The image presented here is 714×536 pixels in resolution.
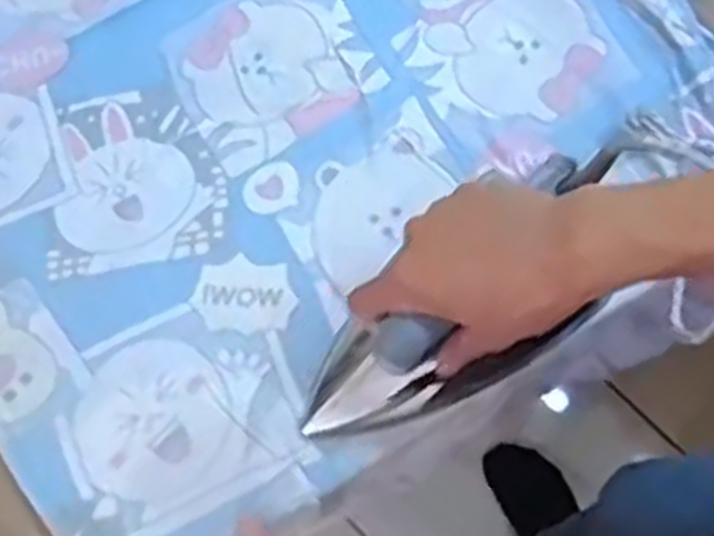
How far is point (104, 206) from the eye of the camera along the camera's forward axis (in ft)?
2.156

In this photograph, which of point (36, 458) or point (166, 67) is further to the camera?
point (166, 67)

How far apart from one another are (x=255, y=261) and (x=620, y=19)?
0.304 m

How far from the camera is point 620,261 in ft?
1.572

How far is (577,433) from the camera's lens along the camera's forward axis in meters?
1.459

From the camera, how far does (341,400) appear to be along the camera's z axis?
636 mm

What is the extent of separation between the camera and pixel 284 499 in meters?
0.612

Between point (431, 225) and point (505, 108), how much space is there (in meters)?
0.164

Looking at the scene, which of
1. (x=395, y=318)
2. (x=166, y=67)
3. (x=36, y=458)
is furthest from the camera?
(x=166, y=67)

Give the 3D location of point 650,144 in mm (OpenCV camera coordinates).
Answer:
(194, -83, 654)

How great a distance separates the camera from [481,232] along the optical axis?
1.700 feet

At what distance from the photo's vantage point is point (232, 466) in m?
0.616

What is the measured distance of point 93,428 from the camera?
0.623 metres

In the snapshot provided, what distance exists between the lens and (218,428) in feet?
2.039

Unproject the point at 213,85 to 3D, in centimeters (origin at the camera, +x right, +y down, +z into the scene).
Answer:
(-10.2, -12.9, 67.4)

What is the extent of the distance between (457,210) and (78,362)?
270 mm

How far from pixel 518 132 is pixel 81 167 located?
30.2cm

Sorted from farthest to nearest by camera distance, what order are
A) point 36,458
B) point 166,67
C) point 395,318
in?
point 166,67 > point 36,458 > point 395,318

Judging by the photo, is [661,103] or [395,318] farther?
[661,103]

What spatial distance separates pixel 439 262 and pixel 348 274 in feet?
0.419

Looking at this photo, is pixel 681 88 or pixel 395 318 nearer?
pixel 395 318

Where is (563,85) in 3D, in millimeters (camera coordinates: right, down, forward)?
(143, -127, 671)

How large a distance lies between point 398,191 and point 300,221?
68 millimetres
